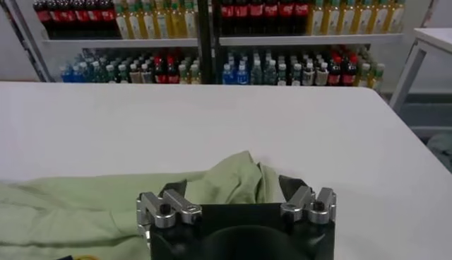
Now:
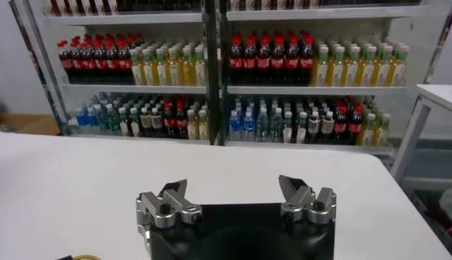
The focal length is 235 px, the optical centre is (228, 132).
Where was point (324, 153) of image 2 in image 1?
[321, 88]
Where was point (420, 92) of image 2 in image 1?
[417, 36]
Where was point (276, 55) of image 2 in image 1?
[270, 1]
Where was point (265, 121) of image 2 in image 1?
[259, 74]
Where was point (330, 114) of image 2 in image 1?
[325, 65]
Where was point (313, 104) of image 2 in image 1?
[307, 56]
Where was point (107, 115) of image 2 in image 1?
[95, 73]
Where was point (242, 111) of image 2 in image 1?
[235, 65]
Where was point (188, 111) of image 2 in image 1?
[180, 67]
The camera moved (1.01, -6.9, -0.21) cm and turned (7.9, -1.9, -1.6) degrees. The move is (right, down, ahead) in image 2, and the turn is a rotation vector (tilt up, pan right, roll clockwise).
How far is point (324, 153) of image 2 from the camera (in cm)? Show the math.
In image 1: (321, 88)
Lens distortion: small
With the camera's turn undone = (321, 88) rotated by (-7.9, 1.9, 1.6) degrees = (329, 123)
Disparity in y = 123 - 153 = -30 px
Pixels from centre = 123 - 132 = -9 px
Depth = (focal length · move down - pixels from centre · move ahead) / disparity = (235 · (-6.9) - (-9) · (-0.21)) / (-30) = (-1621.5 - 1.89) / (-30) = -1623.39 / (-30) = 54.1 cm
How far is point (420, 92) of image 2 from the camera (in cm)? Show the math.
In image 1: (417, 36)
Lens distortion: small
With the camera's turn undone = (417, 36) rotated by (-7.9, 1.9, 1.6) degrees = (424, 75)
Disparity in y = 75 - 92 = -17 px
Pixels from centre = 75 - 132 = -57 px
Depth = (focal length · move down - pixels from centre · move ahead) / disparity = (235 · (-6.9) - (-57) · (-0.21)) / (-17) = (-1621.5 - 11.97) / (-17) = -1633.47 / (-17) = 96.1 cm
